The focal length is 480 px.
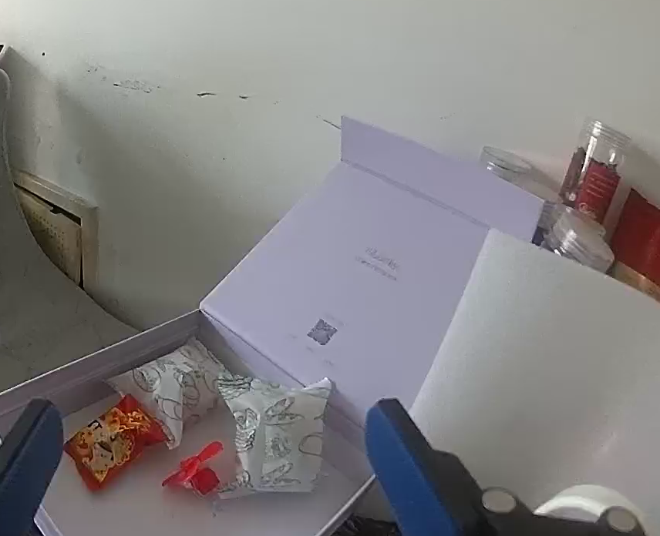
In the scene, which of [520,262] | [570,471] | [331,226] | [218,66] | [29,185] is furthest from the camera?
[29,185]

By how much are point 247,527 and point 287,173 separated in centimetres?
46.4

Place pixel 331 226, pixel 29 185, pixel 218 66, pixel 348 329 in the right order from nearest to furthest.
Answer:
pixel 348 329
pixel 331 226
pixel 218 66
pixel 29 185

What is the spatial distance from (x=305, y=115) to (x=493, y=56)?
25.6 centimetres

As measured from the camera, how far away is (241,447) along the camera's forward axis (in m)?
0.32

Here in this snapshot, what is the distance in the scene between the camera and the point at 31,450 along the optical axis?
0.08 meters

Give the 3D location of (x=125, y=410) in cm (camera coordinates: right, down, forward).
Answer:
(-15.4, 11.2, 32.9)

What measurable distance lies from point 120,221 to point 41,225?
253 mm

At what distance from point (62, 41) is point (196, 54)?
0.34 metres

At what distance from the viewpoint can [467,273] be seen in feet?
1.36

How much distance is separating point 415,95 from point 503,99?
0.11 m

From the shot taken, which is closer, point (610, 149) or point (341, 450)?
point (341, 450)

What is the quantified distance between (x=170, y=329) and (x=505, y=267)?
0.28 metres

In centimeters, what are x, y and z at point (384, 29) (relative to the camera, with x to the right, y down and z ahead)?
(7.8, -28.1, 51.6)

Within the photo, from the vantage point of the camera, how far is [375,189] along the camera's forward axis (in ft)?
1.58

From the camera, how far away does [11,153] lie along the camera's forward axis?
0.92m

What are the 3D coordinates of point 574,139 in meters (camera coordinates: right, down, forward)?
(0.281, -0.139, 0.469)

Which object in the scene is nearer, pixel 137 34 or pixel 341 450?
pixel 341 450

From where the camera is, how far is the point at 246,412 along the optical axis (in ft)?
1.08

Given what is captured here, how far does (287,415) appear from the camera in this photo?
0.33 m

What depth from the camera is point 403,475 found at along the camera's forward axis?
0.318ft

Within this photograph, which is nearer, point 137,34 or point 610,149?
point 610,149

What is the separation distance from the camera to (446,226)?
447 millimetres
